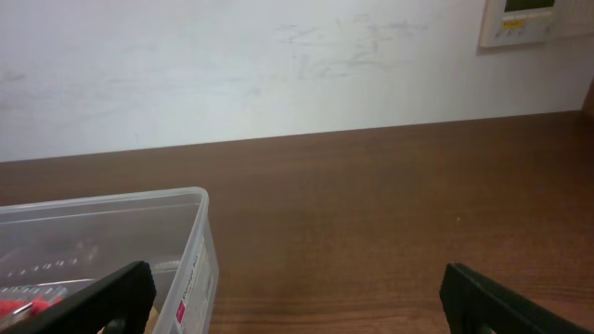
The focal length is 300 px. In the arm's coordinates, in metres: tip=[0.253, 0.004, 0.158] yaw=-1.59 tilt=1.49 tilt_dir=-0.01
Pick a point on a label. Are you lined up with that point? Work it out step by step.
Label: pixel (192, 309)
Spot straight below the gripper: below the image
Gap right in the image ≈ -0.084 m
Gap up in the image ≈ 0.073 m
Image right, in the arm's axes = (cos(yaw), sin(yaw)) = (cos(-1.59), sin(-1.59)) = (-0.019, -1.000)
Image up, in the arm's axes = (-sin(yaw), cos(yaw)) = (1.000, -0.019)
Move = gap right × image right + gap up × image up = -0.084 × (-0.019, -1.000) + 0.073 × (1.000, -0.019) = (0.075, 0.083) m
Goal = tip + move = (0.253, 0.004) + (0.075, 0.083) = (0.328, 0.087) m
Length of the move = √(0.075² + 0.083²) = 0.112 m
Lined up (within 0.02 m)? 0.112 ≥ 0.02, so no
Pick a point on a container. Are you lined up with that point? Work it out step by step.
Container: pixel (71, 239)
Spot straight below the gripper: below the image
Gap right in the image ≈ -0.243 m
Gap up in the image ≈ 0.164 m
Image right, in the arm's axes = (cos(yaw), sin(yaw)) = (cos(-1.59), sin(-1.59)) = (-0.019, -1.000)
Image up, in the arm's axes = (-sin(yaw), cos(yaw)) = (1.000, -0.019)
Move = gap right × image right + gap up × image up = -0.243 × (-0.019, -1.000) + 0.164 × (1.000, -0.019) = (0.169, 0.240) m
Goal = tip + move = (0.253, 0.004) + (0.169, 0.240) = (0.422, 0.244) m
Length of the move = √(0.169² + 0.240²) = 0.294 m
Lined up (within 0.02 m)? 0.294 ≥ 0.02, so no
